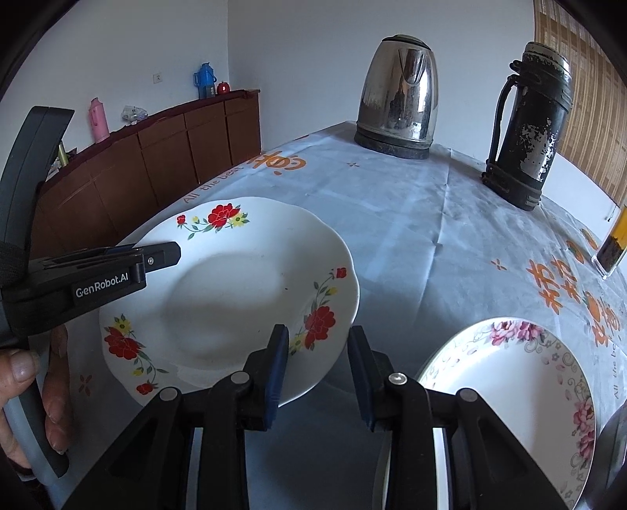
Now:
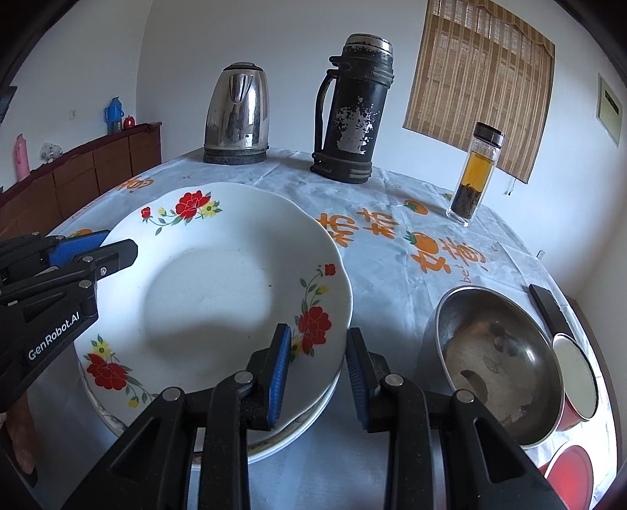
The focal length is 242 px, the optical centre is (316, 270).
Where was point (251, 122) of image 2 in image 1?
[421, 109]
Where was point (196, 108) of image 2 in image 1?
[300, 77]
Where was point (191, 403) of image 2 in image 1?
on the gripper
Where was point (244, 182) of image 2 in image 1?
[433, 189]
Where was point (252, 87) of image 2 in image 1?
[424, 68]
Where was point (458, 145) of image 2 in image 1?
[569, 158]
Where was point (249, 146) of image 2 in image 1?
[416, 138]
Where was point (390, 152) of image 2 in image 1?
hidden
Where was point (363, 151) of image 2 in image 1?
[541, 179]
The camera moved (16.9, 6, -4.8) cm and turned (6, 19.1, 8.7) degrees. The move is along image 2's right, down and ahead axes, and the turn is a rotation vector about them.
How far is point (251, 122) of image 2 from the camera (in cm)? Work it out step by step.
Match in image 1: (421, 109)
Lens distortion: too large to triangulate
Estimated depth ≈ 45.0 cm
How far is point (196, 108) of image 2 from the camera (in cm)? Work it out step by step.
Match in image 1: (300, 77)
Lens distortion: too large to triangulate
Estimated depth ≈ 154.0 cm
